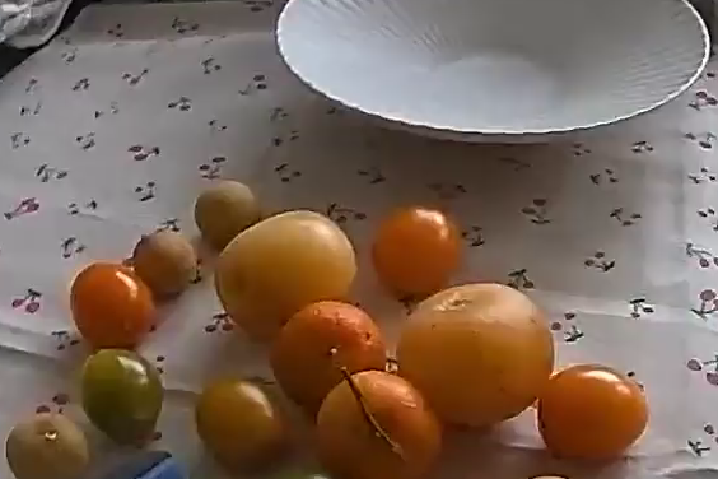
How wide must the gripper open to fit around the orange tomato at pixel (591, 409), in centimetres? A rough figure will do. 3 centimetres.
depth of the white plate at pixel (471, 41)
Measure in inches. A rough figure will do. 20 inches.
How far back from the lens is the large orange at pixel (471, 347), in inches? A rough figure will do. 12 inches.
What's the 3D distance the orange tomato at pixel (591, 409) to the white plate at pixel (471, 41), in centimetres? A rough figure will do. 27 centimetres.
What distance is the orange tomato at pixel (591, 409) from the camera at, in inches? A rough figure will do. 11 inches.
